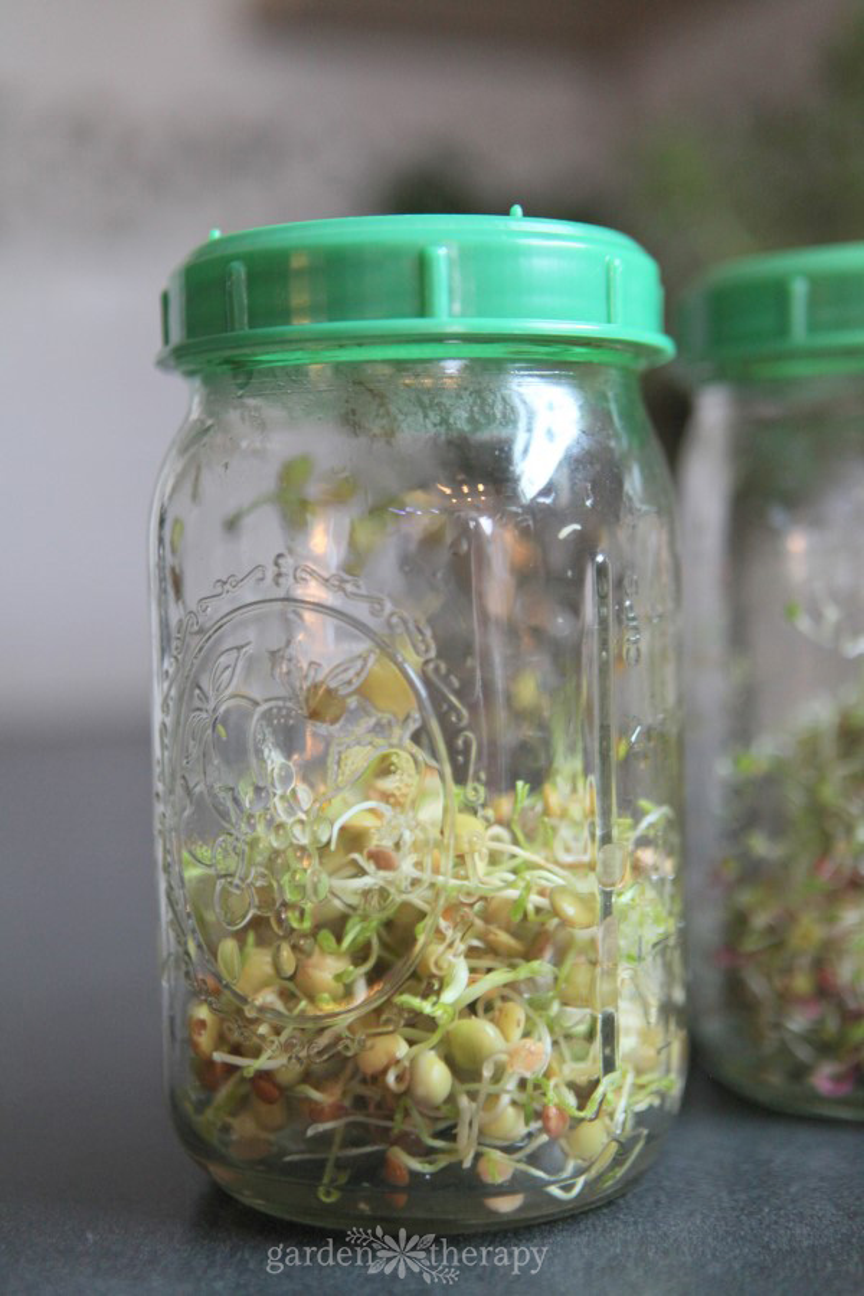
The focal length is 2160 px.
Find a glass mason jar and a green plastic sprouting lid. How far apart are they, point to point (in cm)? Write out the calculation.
Glass mason jar: at (419, 722), depth ≈ 39.6 cm
Green plastic sprouting lid: at (414, 290), depth ≈ 37.7 cm
Difference in the image plane ≈ 7.6 cm
Depth difference = 39.6 − 37.7 = 1.9 cm
Straight-line distance = √(difference in the image plane² + depth difference²) = √(7.6² + 1.9²) = 7.8 cm
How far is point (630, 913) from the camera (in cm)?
40.9
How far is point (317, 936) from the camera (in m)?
0.391
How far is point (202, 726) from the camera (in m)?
0.413
